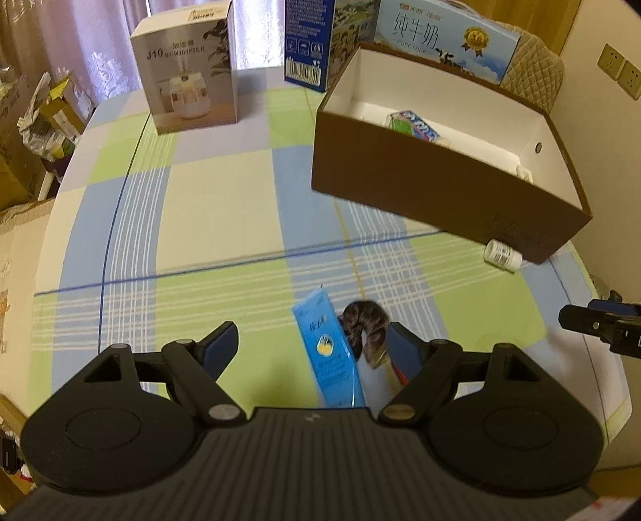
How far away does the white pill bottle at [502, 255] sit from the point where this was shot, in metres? Approx. 0.311 m
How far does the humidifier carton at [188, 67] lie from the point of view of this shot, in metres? Approx. 0.323 m
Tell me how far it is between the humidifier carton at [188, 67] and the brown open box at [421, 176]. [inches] Approx. 13.1 in
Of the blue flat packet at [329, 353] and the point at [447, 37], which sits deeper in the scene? The point at [447, 37]
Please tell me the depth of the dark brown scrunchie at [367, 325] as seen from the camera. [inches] Approx. 9.9 in
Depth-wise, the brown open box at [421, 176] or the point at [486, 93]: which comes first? The brown open box at [421, 176]
